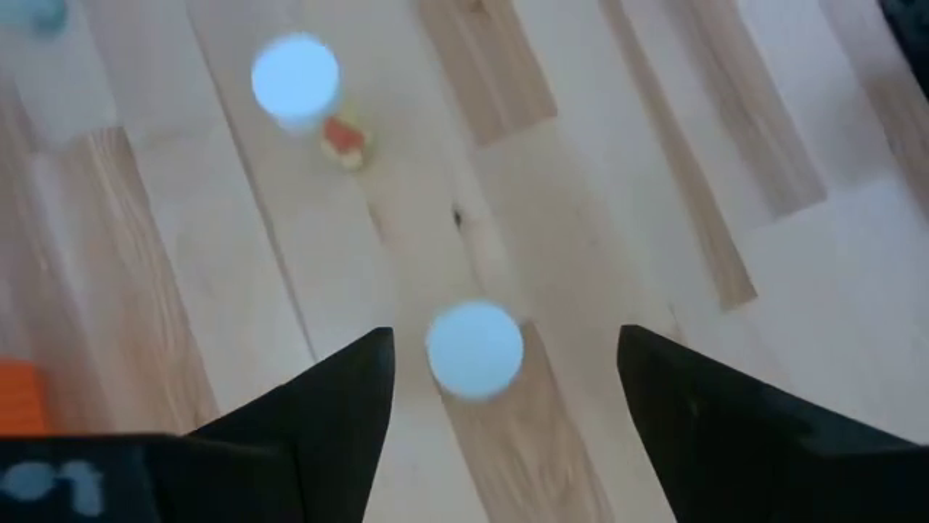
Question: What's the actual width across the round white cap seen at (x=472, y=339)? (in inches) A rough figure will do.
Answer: It's about 1 inch across.

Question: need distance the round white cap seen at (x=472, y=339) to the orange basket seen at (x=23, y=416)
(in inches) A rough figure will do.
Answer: Just about 7 inches.

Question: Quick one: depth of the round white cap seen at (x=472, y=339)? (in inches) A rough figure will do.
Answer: I'd estimate 5 inches.

